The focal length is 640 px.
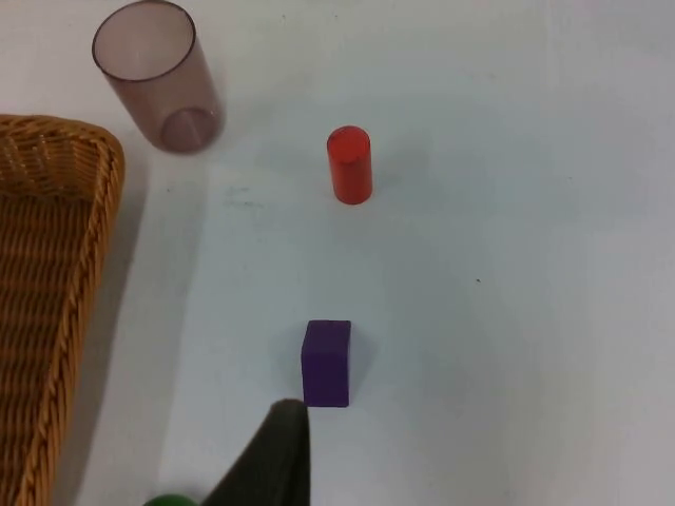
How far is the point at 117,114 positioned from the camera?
53.1cm

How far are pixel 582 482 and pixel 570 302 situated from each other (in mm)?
117

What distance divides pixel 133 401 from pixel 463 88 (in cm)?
34.5

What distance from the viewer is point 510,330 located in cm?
43.0

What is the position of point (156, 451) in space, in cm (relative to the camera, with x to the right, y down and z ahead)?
(-11.5, 11.5, 41.4)

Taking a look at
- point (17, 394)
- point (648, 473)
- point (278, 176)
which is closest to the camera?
point (648, 473)

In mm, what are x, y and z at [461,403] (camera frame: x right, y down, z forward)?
(80, 84, 412)

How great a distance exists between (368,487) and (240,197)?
0.231m

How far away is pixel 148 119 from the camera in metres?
0.462

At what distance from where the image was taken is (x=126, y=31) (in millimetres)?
452

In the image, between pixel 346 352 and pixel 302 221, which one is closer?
pixel 346 352

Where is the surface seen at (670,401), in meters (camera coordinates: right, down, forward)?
(0.208, 0.081, 0.404)

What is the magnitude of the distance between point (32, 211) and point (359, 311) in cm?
26.0

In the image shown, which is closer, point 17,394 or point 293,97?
point 17,394

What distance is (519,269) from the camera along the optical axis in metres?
0.449

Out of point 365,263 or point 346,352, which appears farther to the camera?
point 365,263

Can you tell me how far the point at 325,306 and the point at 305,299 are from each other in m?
0.015

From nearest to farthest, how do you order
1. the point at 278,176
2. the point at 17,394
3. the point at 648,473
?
the point at 648,473 → the point at 17,394 → the point at 278,176

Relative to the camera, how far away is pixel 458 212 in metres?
0.471

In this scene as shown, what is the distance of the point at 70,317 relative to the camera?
1.291 ft

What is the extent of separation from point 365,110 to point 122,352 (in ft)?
0.859

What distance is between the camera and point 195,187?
19.56 inches

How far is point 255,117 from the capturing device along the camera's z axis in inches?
20.51
